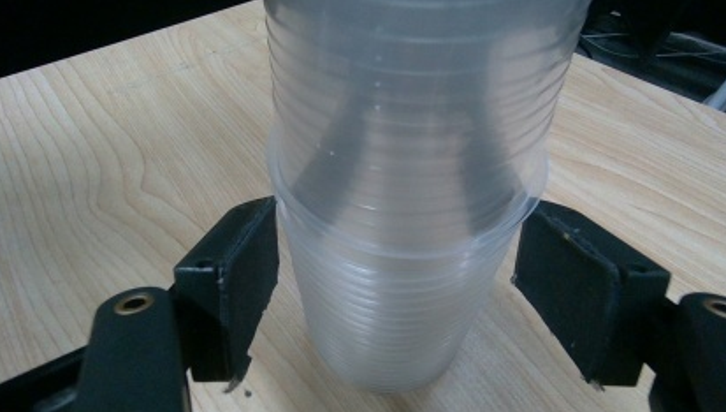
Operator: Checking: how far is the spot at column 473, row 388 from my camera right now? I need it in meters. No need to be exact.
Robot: roughly 0.16 m
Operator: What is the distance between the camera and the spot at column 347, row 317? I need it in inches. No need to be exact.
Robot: roughly 5 in
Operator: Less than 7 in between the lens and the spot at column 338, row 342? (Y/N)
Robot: Y
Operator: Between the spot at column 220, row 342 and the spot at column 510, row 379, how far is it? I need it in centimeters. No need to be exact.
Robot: roughly 14 cm
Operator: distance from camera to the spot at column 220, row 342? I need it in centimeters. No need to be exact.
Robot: roughly 7 cm
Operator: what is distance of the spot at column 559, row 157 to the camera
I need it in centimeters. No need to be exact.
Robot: roughly 25 cm
